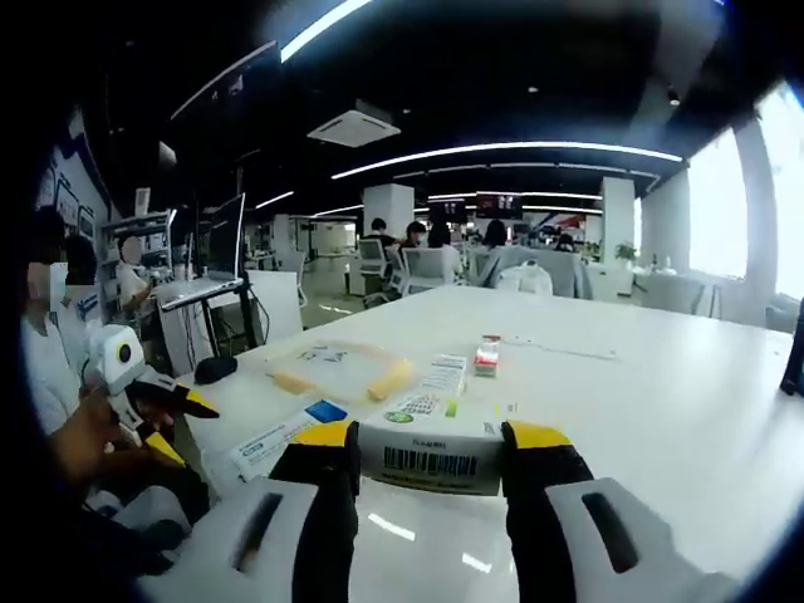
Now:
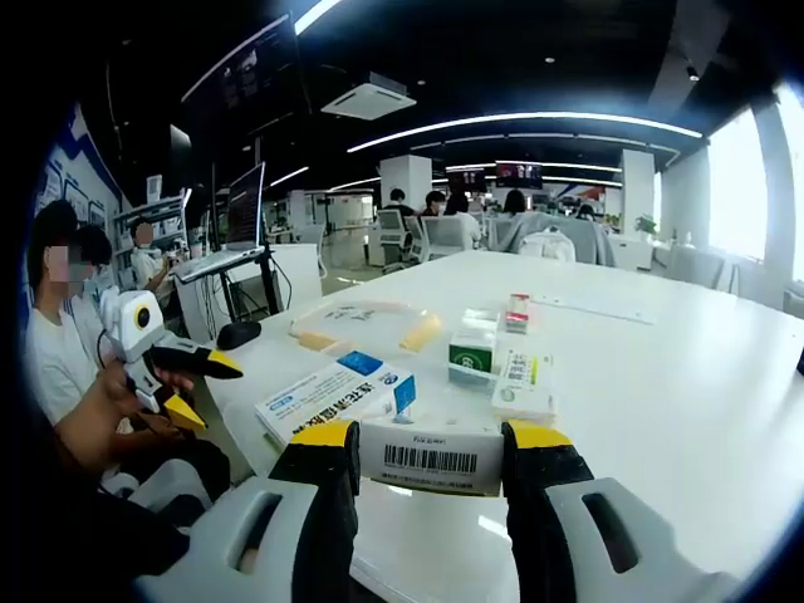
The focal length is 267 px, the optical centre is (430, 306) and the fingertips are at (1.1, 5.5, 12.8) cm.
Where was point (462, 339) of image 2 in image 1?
[430, 385]
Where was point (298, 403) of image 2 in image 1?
[267, 451]
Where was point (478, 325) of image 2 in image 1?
[446, 370]
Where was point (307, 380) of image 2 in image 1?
[276, 428]
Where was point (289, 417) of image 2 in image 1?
[259, 464]
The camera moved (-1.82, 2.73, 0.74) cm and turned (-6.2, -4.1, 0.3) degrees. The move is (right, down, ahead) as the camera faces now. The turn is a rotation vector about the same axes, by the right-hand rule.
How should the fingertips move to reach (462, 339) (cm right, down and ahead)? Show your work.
Same point in image 1: (430, 385)
Lens distortion: too large to triangulate
Depth: about 30.2 cm
Right of the camera = (x - centre x) * depth / focal length = (462 - 430) * 30.2 / 267 = 3.6 cm
Down from the camera = (y - centre y) * depth / focal length = (339 - 306) * 30.2 / 267 = 3.7 cm
From the fingertips = (right, down, depth) - fingertips = (3.6, 3.7, 30.2) - (1.1, 5.5, 12.8) = (2.5, -1.8, 17.4) cm
If I closed now, would that point be between the fingertips? no
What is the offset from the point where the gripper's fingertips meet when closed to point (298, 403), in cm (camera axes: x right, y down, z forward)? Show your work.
Same point in image 1: (267, 451)
Lens distortion: too large to triangulate
Depth: about 18.4 cm
Right of the camera: about -10.6 cm
Down from the camera: about 7.8 cm
From the fingertips = (right, down, depth) - fingertips = (-10.6, 7.8, 18.4) - (1.1, 5.5, 12.8) = (-11.7, 2.3, 5.6) cm
If I closed now, would that point be between the fingertips? no
